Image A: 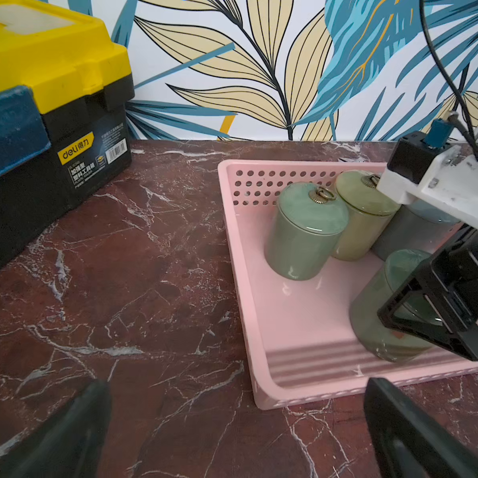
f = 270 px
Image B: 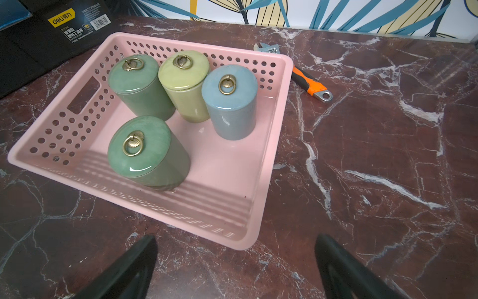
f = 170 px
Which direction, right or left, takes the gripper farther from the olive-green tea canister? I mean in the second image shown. right
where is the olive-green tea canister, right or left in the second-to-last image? right
